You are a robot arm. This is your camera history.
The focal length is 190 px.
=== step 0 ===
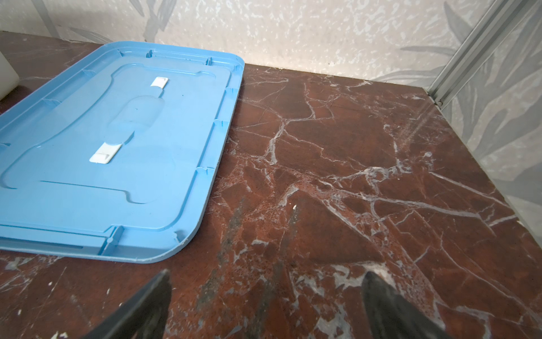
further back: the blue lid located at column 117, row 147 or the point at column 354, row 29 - The point at column 354, row 29.
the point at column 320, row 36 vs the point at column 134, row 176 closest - The point at column 134, row 176.
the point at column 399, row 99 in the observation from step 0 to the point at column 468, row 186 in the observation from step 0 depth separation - 10.2cm.
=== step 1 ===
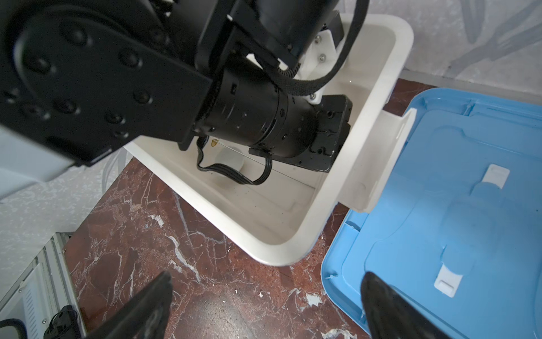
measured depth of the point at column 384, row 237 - 25.7cm.
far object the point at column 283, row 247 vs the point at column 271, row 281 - The point at column 271, row 281.
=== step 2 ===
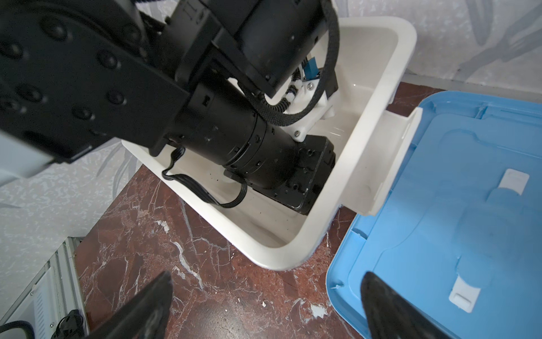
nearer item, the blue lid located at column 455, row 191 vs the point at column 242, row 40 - The point at column 242, row 40.
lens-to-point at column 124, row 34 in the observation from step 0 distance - 39.1cm.
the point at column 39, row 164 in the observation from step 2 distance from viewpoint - 8.2cm.
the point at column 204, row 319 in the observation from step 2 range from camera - 30.7cm.
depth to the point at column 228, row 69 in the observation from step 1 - 10.6cm.
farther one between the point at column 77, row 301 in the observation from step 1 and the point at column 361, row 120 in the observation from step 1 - The point at column 77, row 301 in the observation from step 1.
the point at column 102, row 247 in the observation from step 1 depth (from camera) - 44.7cm.
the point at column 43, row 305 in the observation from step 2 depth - 47.0cm.
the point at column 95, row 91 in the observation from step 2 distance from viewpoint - 7.4cm.
